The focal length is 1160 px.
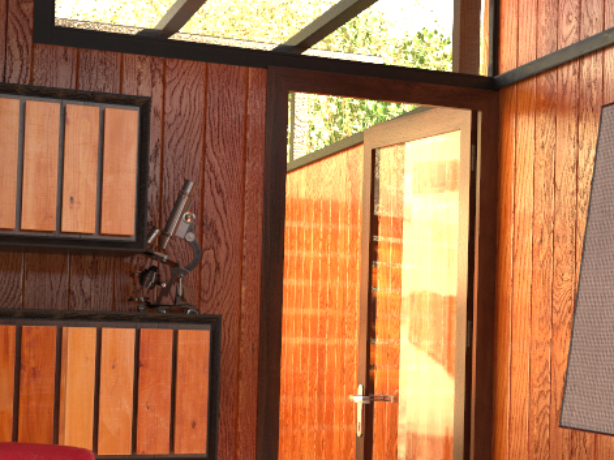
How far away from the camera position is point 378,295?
4060mm

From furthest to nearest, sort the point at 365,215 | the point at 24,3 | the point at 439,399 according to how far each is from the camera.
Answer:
the point at 365,215 → the point at 439,399 → the point at 24,3

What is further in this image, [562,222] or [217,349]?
[562,222]

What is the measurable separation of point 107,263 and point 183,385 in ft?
1.54

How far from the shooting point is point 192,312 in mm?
3005

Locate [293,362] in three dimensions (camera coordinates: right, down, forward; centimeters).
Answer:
(-6, 63, 542)

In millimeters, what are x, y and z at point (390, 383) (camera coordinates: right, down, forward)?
(287, 530, 3952)

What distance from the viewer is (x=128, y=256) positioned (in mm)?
3115

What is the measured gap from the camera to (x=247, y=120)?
3.34m

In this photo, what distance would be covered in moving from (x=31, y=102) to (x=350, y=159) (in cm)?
218

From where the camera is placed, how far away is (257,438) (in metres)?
3.27

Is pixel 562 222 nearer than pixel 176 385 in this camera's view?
No

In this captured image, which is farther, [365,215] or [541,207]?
[365,215]

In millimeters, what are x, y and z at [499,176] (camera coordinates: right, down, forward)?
(596, -164, 3554)

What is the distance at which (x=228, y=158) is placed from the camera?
10.9 ft

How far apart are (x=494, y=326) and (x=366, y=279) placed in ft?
2.32

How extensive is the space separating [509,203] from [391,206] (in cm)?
62

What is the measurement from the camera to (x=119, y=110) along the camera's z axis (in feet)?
9.51

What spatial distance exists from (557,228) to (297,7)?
1.00 meters

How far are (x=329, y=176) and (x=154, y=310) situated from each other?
223 centimetres

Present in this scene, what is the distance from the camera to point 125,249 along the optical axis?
290 centimetres

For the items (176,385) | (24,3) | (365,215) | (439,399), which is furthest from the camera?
(365,215)

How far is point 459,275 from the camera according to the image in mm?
3625
